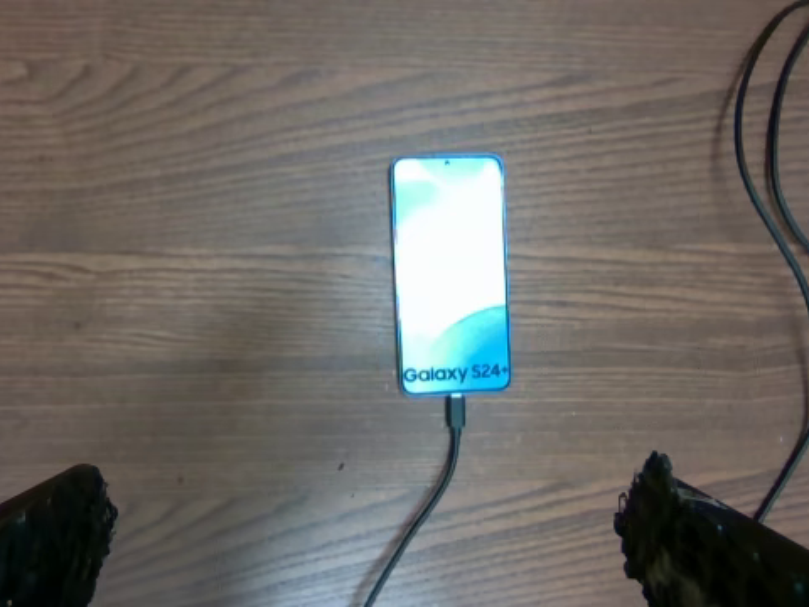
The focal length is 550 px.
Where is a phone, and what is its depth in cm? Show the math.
Position in the image: (449, 216)
Edges: (446, 156), (455, 392)
Size in pixels = √((455 − 446)² + (392 − 156)²) = 236 px
Actual size ≈ 15.6 cm
Depth = focal length × actual size / size in pixels = 550 × 15.6 / 236 = 36.4 cm
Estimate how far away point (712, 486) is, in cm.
38.9
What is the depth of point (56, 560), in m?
0.081
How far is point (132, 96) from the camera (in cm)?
35.1
